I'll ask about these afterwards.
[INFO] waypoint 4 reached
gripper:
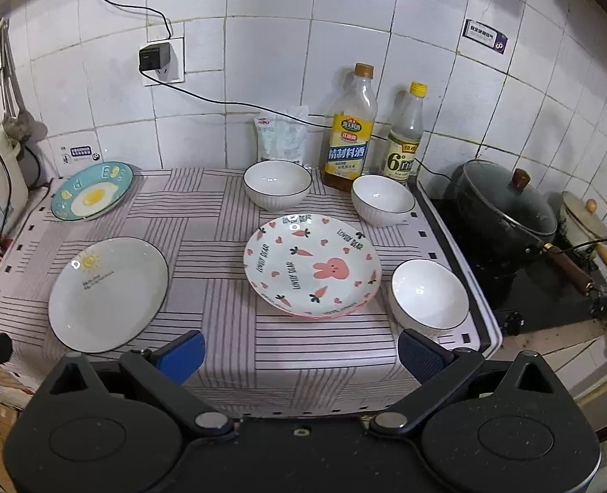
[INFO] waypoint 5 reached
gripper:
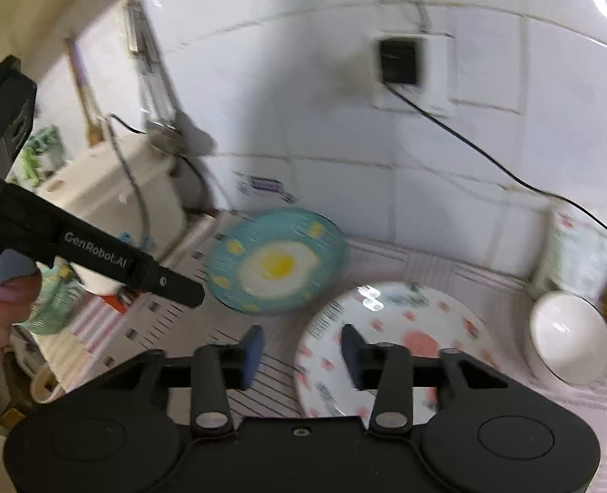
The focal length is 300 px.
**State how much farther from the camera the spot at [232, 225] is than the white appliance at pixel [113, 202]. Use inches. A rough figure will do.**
6 inches

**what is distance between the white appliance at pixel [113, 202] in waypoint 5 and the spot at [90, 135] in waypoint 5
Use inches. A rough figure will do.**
15 inches

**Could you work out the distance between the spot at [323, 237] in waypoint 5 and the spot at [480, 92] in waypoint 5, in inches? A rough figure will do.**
12 inches

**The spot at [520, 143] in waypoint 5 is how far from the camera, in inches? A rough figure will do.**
10 inches

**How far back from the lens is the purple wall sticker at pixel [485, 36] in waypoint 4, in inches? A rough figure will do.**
17 inches

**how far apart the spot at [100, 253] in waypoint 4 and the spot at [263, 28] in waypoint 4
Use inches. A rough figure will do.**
19 inches

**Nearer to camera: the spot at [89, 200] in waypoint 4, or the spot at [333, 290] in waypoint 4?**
The spot at [333, 290] in waypoint 4

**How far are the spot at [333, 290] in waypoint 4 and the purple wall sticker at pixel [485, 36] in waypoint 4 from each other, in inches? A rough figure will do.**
24 inches

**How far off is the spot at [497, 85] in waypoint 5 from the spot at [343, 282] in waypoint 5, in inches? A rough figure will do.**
12 inches

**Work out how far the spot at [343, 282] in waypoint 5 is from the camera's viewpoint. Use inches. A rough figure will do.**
16 inches

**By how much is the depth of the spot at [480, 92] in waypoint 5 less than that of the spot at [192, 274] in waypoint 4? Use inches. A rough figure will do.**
8 inches

